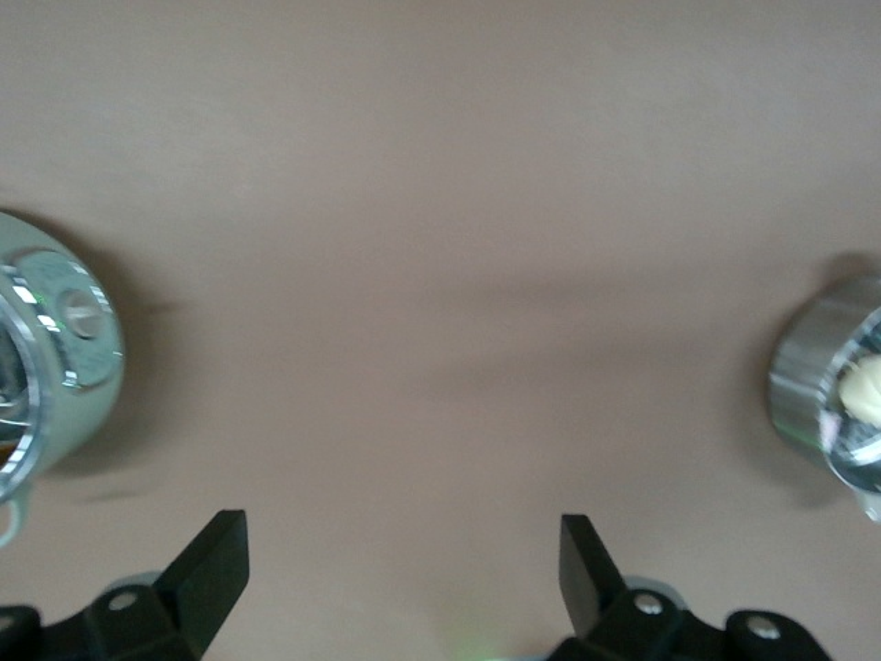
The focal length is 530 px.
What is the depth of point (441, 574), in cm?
63.0
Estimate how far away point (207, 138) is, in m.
0.483
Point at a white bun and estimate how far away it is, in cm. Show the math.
Position in the image: (862, 390)
Opposite edges: (858, 362), (858, 419)
Size in pixels = 419 − 362 = 57 px
Real size ≈ 6.5 cm
Distance from the camera = focal length × real size / size in pixels = 530 × 6.5 / 57 = 60.4 cm
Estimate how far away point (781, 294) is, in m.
0.588
